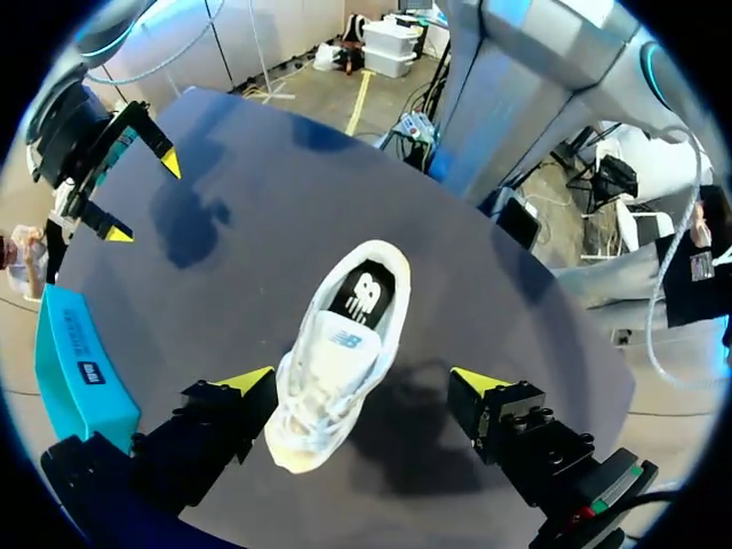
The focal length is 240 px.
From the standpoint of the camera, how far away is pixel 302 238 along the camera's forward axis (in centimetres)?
33.3

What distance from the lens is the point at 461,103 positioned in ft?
1.552

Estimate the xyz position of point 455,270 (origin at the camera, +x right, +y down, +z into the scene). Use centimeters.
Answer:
(13.3, -1.4, 33.3)

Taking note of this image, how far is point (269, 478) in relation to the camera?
243 millimetres

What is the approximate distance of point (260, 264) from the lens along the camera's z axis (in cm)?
32.1

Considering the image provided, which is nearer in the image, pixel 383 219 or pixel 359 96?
pixel 383 219

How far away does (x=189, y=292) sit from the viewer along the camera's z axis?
0.304m

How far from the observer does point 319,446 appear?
0.199 meters

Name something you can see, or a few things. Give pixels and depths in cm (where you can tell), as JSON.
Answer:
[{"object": "dark insole", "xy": [366, 300]}, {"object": "shoe", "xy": [337, 356], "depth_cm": 20.6}]

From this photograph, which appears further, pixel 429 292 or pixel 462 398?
pixel 429 292

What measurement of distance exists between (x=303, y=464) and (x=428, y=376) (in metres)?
0.193

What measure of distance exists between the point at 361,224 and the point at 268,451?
0.355m

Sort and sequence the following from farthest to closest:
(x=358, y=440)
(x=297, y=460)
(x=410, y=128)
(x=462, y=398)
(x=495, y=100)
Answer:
(x=410, y=128), (x=495, y=100), (x=358, y=440), (x=297, y=460), (x=462, y=398)

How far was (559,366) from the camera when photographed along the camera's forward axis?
0.302 meters

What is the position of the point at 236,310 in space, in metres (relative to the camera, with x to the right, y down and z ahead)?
(-0.179, 0.042, 0.303)

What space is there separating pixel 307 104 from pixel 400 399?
1.903 metres

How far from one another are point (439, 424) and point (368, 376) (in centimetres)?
16.8

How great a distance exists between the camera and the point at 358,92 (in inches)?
58.25
